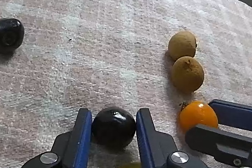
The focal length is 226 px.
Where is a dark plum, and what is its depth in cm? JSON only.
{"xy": [113, 132], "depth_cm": 11.6}
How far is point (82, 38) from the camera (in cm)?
16.7
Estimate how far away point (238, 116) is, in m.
0.143
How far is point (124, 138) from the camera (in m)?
0.118
